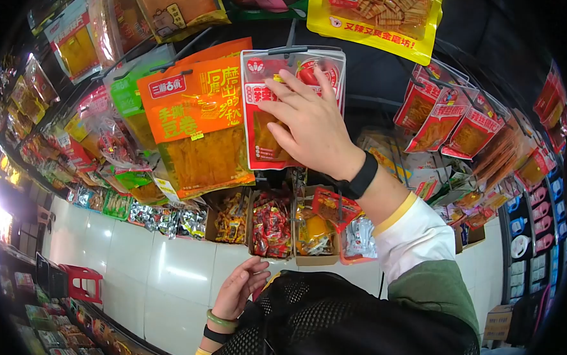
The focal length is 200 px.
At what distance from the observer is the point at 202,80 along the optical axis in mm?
258

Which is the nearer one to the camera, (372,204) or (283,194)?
(372,204)

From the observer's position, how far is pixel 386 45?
0.189m

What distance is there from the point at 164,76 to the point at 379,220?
382mm

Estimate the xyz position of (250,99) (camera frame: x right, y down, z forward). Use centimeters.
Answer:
(-5.1, -12.2, 29.0)

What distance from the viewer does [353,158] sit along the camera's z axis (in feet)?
0.785

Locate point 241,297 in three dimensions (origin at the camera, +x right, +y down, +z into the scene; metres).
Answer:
(-0.088, 0.256, 0.357)

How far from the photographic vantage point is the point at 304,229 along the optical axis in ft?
3.686

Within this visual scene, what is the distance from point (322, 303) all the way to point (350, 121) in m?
0.596

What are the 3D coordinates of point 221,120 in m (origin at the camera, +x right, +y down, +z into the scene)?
(-0.103, -0.095, 0.307)

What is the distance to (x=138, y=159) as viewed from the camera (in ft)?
1.384

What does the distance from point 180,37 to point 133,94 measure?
14.5cm

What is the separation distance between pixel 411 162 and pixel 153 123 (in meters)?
0.677

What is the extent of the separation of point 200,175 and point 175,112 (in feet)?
0.429

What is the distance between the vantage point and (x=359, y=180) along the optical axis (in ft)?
0.771

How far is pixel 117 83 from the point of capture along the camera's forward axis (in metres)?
0.242

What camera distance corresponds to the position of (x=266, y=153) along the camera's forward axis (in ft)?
1.204

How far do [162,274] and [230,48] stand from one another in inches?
210.17

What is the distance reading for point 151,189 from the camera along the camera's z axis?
25.07 inches
